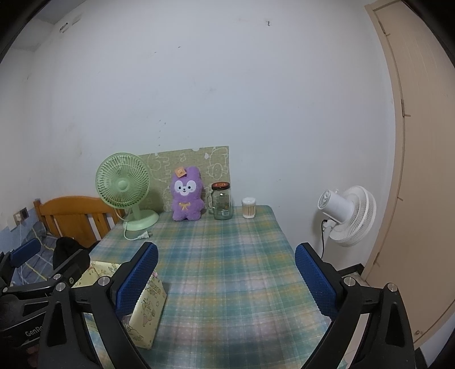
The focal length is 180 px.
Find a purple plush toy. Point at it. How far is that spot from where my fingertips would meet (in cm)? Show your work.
Where the fingertips would meet: pixel (227, 243), depth ≈ 12.9 cm
Purple plush toy: pixel (187, 187), depth ≈ 69.4 cm
Ahead = object depth − fingertip depth = 69.4 − 12.9 = 56.5 cm
Right of the fingertips ≈ -15.7 cm
Down from the fingertips ≈ -6.8 cm
Straight-line distance = √(ahead² + right² + down²) = √(56.5² + (-15.7)² + (-6.8)²) = 59.0 cm
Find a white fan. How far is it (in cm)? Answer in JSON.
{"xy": [351, 210], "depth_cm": 61.5}
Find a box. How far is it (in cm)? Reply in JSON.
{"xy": [141, 324], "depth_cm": 20.8}
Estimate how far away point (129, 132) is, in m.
0.672
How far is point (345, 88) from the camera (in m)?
0.611
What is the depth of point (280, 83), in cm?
62.2
